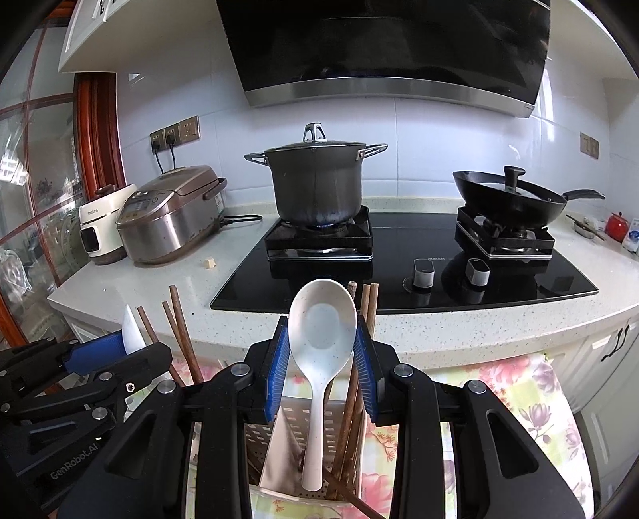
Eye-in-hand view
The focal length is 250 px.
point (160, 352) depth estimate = 111 mm
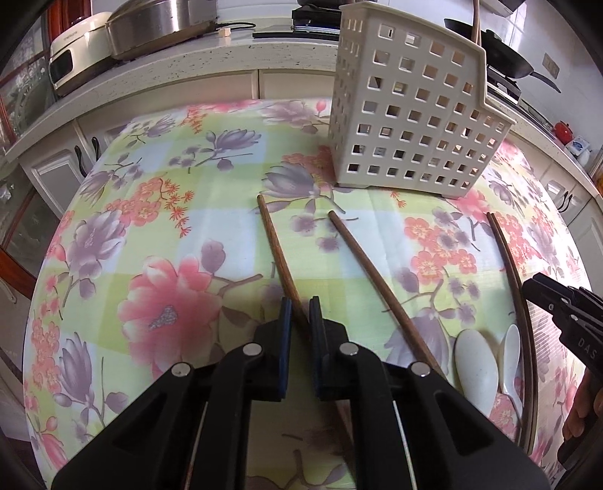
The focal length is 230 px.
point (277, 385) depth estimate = 68 mm
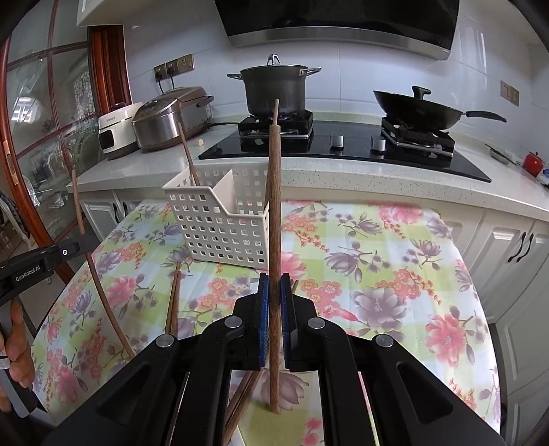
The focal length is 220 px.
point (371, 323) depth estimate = 245 mm
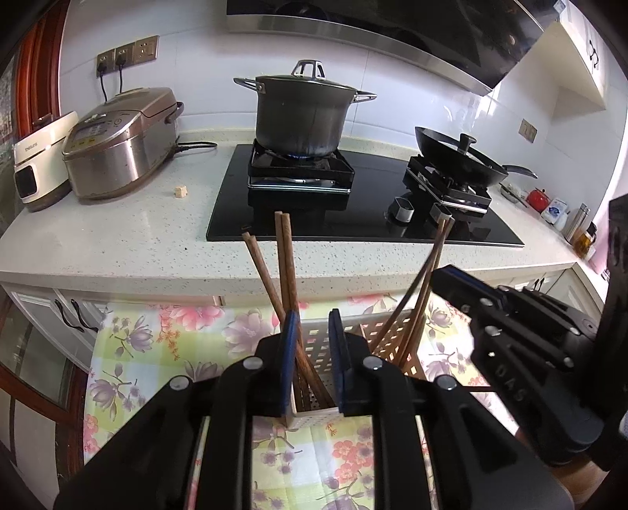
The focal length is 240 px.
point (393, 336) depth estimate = 255 mm
